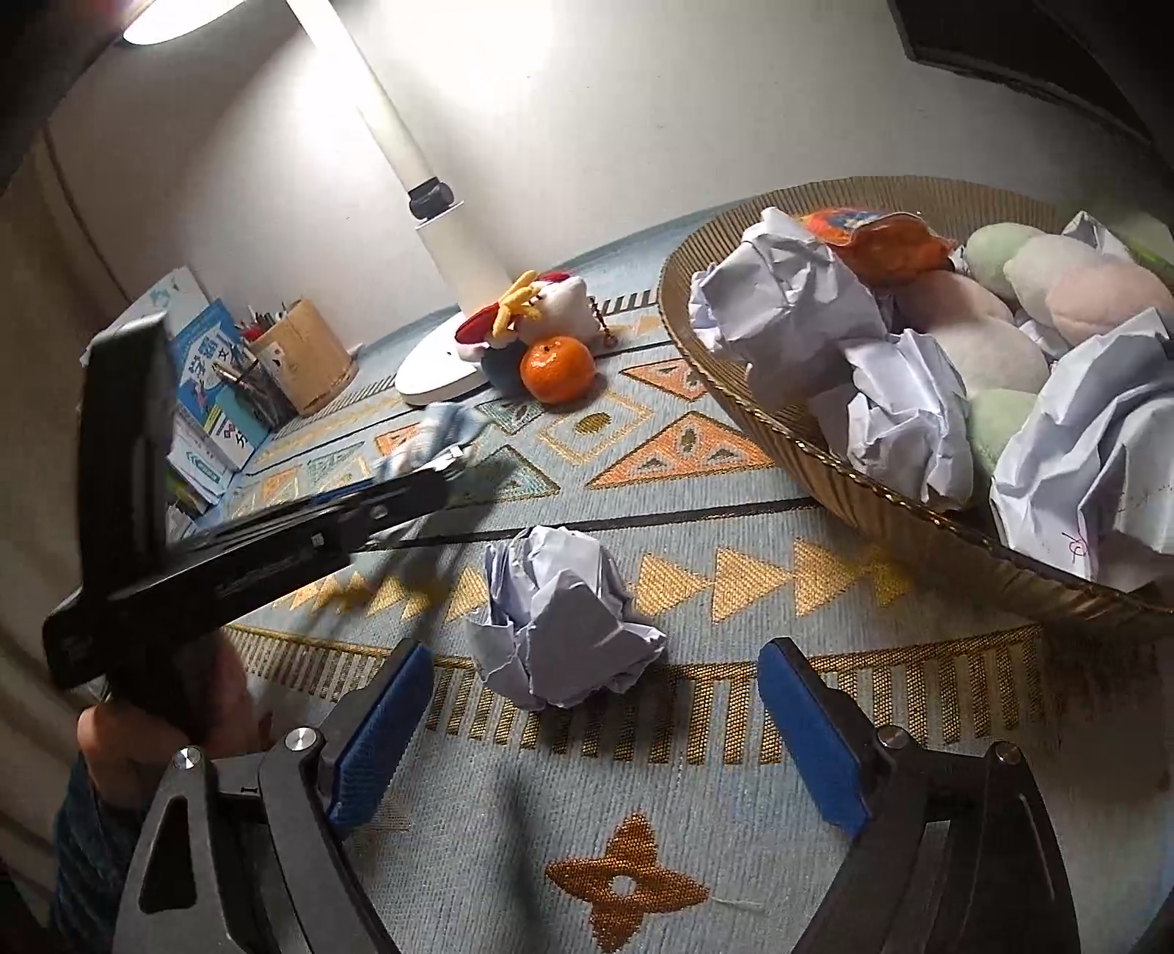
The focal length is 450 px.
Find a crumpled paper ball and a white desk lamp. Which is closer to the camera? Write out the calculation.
Crumpled paper ball: pixel (560, 616), depth: about 10.7 cm
White desk lamp: pixel (439, 243), depth: about 29.8 cm
Comparison: 10.7 < 29.8
Closer to the camera: crumpled paper ball
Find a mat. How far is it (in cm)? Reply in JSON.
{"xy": [660, 807], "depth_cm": 10.5}
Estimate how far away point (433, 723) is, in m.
0.148
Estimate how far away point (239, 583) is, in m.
0.095
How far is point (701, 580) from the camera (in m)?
0.147
